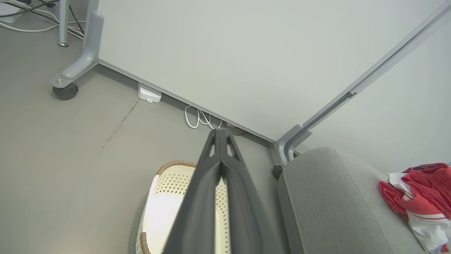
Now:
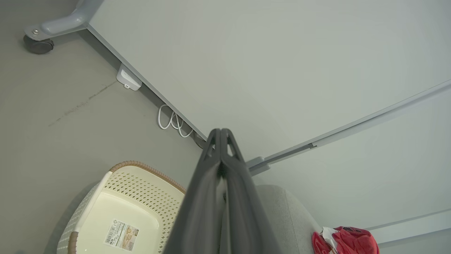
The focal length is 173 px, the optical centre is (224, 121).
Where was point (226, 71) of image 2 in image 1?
[232, 50]
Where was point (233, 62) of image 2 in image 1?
[235, 39]
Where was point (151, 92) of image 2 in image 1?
[172, 99]
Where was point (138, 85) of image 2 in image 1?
[159, 96]
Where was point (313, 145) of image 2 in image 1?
[352, 93]
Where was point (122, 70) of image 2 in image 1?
[141, 88]
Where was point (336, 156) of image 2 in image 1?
[382, 96]
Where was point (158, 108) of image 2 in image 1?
[183, 110]
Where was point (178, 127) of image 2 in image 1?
[207, 122]
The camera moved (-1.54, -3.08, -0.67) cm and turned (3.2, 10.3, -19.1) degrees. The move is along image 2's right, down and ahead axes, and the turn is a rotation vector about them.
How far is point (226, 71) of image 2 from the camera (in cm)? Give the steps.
In image 1: (232, 50)
Lens distortion: small
With the camera's turn undone = (232, 50) rotated by (-3.2, -10.3, 19.1) degrees = (222, 62)
Disparity in y = 62 - 71 = -9 px, too small to triangulate
Depth by eye ≈ 65.2 cm
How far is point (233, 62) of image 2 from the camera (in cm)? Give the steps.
In image 1: (235, 39)
Lens distortion: small
With the camera's turn undone = (235, 39) rotated by (-3.2, -10.3, 19.1) degrees = (228, 54)
Disparity in y = 54 - 62 = -8 px, too small to triangulate
Depth by eye ≈ 63.3 cm
